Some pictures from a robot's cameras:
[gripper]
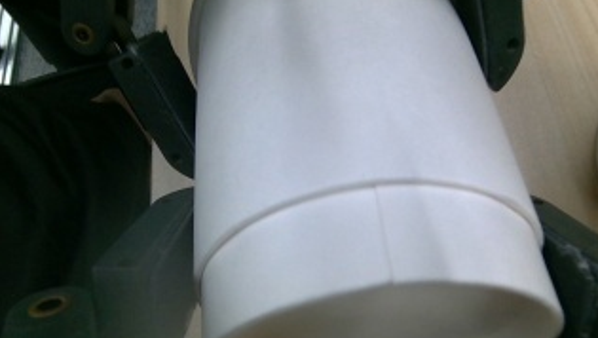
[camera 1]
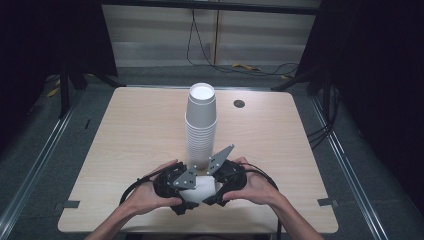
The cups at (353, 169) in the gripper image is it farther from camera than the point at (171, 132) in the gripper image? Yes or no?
no
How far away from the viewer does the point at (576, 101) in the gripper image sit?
18.5 cm
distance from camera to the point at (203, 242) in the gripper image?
6.4 cm
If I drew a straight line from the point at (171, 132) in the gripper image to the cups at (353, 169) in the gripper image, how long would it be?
6.6 cm
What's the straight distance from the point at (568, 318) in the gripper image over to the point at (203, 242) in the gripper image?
6.2 cm
